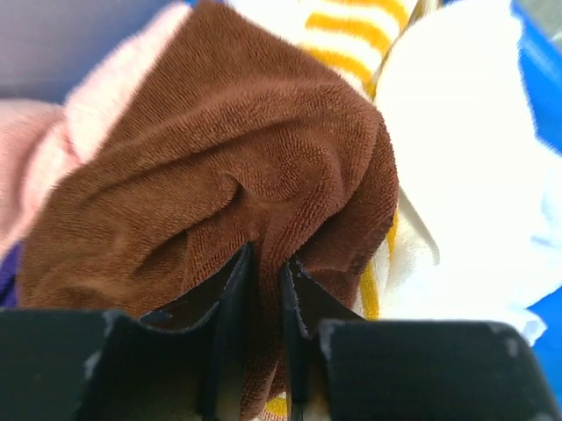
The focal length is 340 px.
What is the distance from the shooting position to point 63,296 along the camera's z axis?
0.128m

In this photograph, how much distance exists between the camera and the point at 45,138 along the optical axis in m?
0.156

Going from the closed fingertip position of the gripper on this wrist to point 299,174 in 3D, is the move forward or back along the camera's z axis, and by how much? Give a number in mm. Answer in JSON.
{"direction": "back", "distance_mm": 23}

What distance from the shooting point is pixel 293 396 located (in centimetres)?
6.1

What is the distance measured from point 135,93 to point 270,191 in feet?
0.221

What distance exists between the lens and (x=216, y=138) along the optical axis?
0.127 metres

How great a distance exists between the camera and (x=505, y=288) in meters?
0.188

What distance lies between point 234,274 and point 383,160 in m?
0.072

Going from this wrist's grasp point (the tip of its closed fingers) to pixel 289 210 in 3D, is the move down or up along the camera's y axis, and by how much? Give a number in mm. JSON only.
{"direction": "up", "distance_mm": 18}

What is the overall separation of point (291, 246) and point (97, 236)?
7.6 cm

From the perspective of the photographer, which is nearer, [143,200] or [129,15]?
[143,200]

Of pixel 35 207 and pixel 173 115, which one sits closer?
pixel 173 115

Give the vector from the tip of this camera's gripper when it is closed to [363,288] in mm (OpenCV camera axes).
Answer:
(44, 17, 5)

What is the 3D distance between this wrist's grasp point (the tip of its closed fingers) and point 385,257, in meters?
0.057

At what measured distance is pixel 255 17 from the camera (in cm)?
14.2

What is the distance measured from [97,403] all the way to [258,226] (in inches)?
4.05

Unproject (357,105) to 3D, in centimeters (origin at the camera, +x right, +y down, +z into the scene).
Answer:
(2.9, -4.0, 12.6)

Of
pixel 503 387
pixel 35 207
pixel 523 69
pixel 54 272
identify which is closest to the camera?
pixel 503 387

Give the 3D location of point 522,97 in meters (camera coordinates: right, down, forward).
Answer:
(0.127, -0.060, 0.178)

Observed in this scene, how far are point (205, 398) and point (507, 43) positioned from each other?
0.195m

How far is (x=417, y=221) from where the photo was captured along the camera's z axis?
0.559 feet

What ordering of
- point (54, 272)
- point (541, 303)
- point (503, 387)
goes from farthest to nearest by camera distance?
point (541, 303)
point (54, 272)
point (503, 387)

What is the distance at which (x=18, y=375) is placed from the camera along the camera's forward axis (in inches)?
1.20

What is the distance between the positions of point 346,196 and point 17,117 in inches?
5.99

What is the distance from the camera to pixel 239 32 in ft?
0.444

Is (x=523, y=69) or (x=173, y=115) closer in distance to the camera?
(x=173, y=115)

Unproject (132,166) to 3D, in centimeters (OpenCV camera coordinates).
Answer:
(-5.5, -1.8, 12.9)
